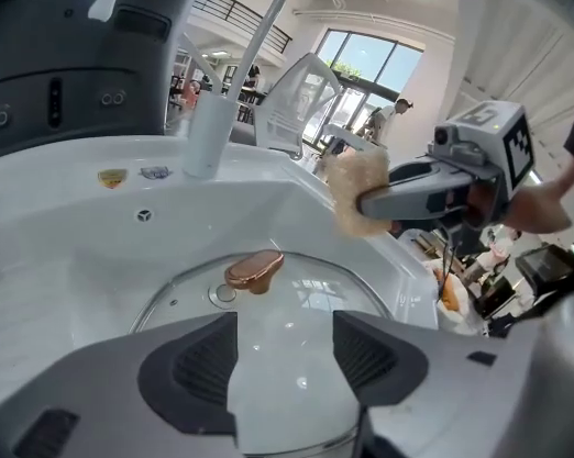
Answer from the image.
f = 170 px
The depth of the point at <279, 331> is 26.9 cm.
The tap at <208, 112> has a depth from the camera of 16.1 cm.
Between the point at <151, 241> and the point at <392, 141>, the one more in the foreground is the point at <151, 241>.
